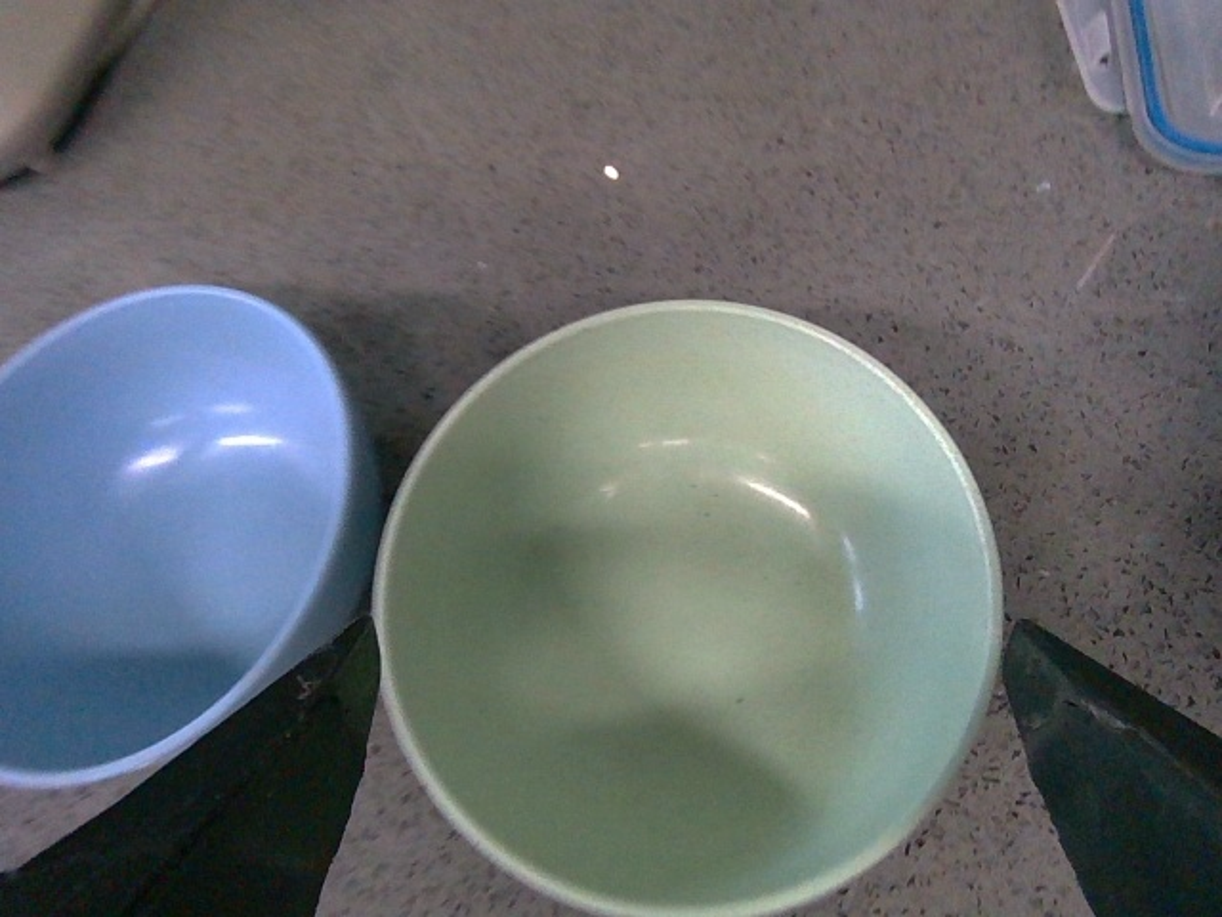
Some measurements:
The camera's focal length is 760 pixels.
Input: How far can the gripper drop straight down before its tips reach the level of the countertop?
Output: The tips are 110 millimetres up.
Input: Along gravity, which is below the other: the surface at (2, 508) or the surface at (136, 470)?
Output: The surface at (136, 470) is lower.
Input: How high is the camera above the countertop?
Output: The camera is at 212 millimetres.
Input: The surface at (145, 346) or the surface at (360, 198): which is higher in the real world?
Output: The surface at (145, 346) is higher.
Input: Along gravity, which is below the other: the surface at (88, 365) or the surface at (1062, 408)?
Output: The surface at (1062, 408) is lower.
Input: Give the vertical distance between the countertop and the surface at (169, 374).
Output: It's 33 millimetres up.
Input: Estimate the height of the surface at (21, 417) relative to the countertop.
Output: It's 48 millimetres up.
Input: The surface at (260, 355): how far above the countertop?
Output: Its height is 40 millimetres.
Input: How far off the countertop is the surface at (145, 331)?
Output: It's 49 millimetres up.
